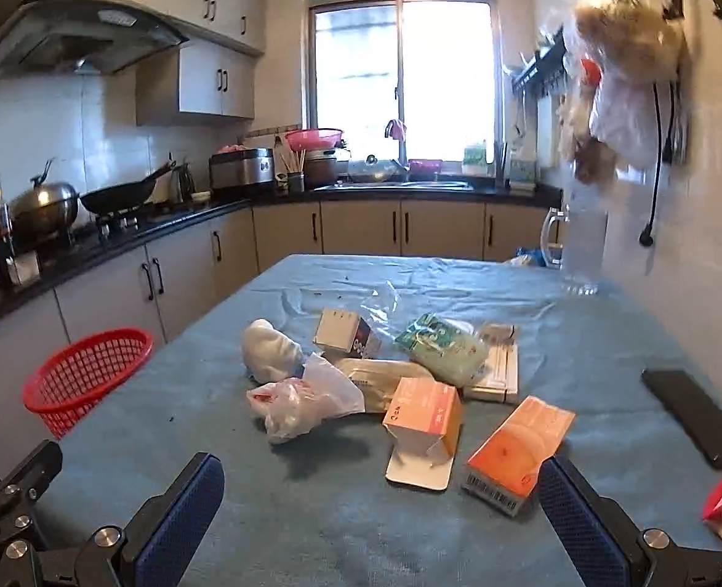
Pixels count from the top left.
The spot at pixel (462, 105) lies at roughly 195 centimeters from the camera.
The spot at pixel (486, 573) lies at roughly 16 centimeters from the camera.
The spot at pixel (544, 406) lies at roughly 27 centimeters from the camera.
